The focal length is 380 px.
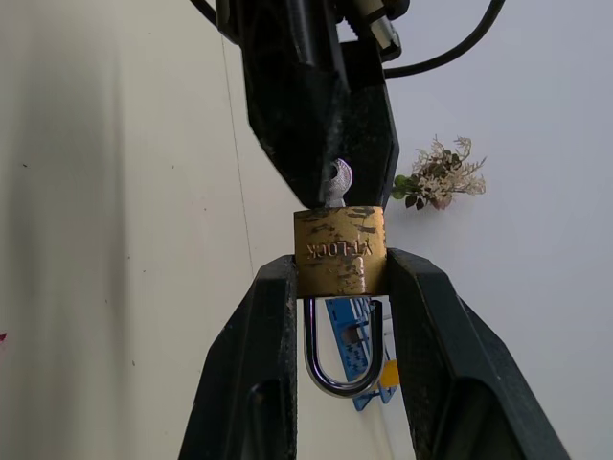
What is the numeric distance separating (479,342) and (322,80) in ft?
0.22

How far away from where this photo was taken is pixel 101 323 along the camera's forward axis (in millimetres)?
193

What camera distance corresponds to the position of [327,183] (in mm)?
108

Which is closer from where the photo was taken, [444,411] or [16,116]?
[444,411]

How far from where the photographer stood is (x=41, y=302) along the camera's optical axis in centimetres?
16.8

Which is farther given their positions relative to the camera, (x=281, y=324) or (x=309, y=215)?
(x=309, y=215)

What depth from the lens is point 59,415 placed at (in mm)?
157

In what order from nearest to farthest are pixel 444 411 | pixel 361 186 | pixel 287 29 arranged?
pixel 444 411 → pixel 287 29 → pixel 361 186

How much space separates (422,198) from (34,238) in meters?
0.67

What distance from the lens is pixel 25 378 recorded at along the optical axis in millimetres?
150

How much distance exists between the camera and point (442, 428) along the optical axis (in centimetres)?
6.4

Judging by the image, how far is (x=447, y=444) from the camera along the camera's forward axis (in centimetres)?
6.4

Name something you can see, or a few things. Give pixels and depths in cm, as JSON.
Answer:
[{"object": "brass padlock", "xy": [339, 251], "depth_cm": 9.7}]

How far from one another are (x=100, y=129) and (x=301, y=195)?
0.640 feet

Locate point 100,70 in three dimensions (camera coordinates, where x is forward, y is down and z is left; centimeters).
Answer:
(26.0, -11.3, 14.3)

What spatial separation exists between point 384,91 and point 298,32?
47 mm

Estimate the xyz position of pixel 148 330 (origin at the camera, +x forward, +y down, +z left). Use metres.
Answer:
(0.222, 0.059, 0.092)

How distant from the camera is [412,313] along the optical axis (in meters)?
0.08
